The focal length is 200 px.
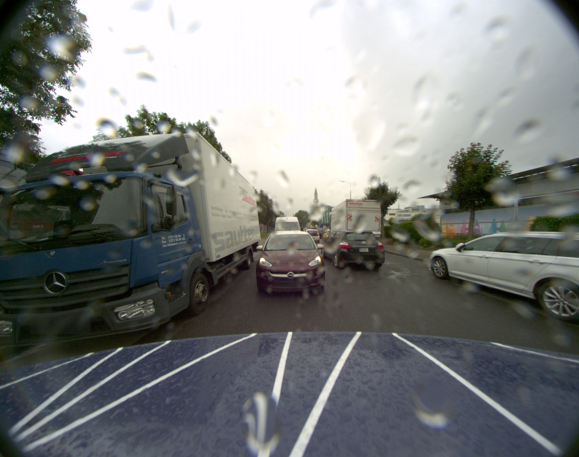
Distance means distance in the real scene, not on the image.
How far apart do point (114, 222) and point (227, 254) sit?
2349mm

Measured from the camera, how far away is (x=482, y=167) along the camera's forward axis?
10731mm

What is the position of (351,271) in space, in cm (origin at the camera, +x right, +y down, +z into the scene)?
(234, 155, 777)

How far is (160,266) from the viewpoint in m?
2.91

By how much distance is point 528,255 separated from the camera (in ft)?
12.5

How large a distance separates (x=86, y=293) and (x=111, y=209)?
7.10ft

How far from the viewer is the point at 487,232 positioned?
56.4 ft

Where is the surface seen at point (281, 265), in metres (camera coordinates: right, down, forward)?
(-0.21, 0.82, 4.84)

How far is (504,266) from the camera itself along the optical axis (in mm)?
4245

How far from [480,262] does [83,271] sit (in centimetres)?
738

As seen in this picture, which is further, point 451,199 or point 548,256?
point 451,199

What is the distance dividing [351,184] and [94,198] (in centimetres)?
3083

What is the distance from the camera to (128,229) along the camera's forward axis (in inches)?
154

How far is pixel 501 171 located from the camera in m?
11.1

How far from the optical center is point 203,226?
13.7 feet

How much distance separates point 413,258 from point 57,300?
12822mm

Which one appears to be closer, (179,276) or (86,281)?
(86,281)

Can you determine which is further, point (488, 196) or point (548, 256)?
point (488, 196)

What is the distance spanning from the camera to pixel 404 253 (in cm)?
1323

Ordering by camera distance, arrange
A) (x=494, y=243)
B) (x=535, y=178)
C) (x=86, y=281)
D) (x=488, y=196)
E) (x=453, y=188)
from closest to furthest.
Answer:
(x=86, y=281) → (x=494, y=243) → (x=488, y=196) → (x=453, y=188) → (x=535, y=178)

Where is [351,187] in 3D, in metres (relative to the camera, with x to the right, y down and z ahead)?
(9.08, -6.54, 30.51)

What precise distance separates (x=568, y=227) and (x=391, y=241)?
48.9ft

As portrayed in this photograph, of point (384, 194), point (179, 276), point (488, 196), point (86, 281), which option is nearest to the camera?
point (86, 281)
